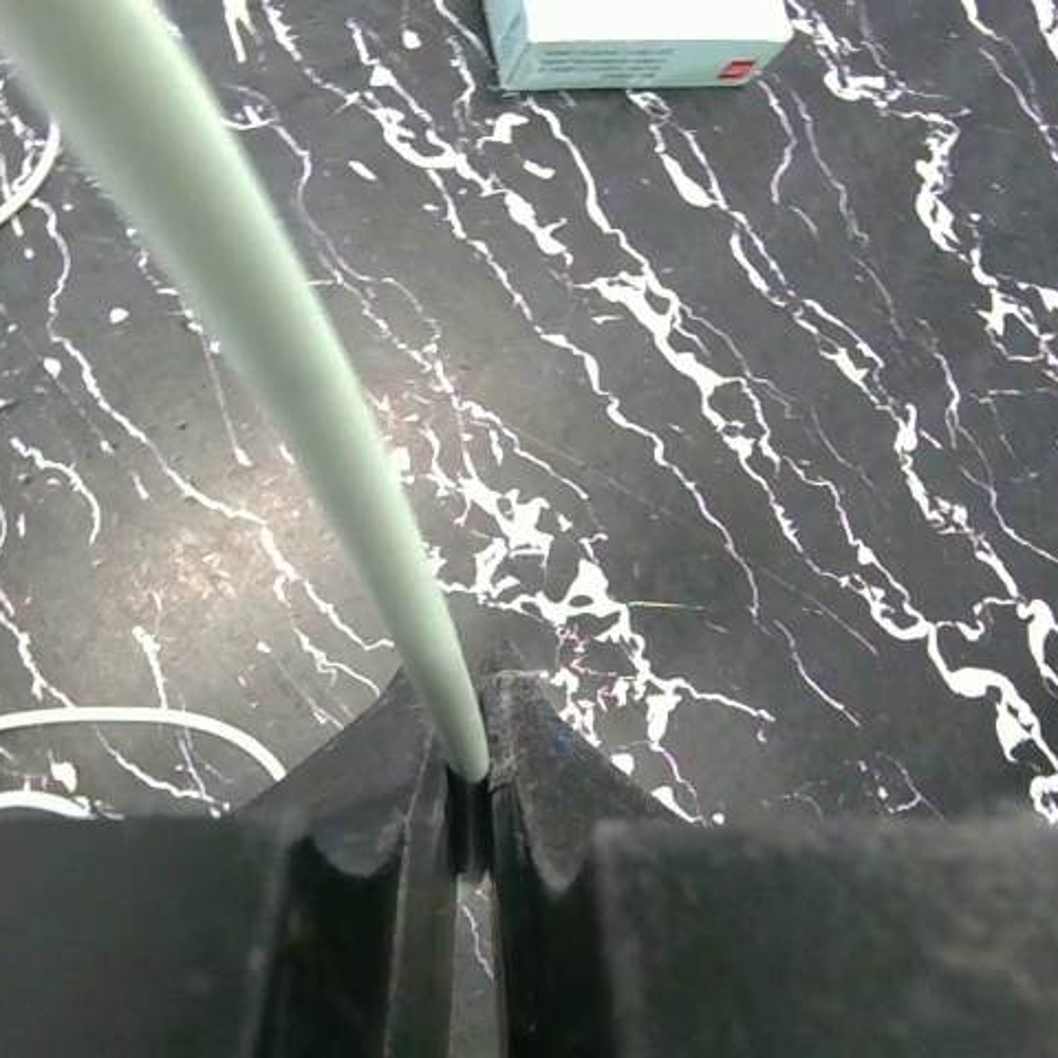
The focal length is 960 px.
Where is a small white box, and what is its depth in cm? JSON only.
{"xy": [563, 42], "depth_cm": 34.5}
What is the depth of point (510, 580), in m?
0.34
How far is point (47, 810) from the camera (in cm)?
28.4
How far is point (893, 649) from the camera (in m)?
0.38
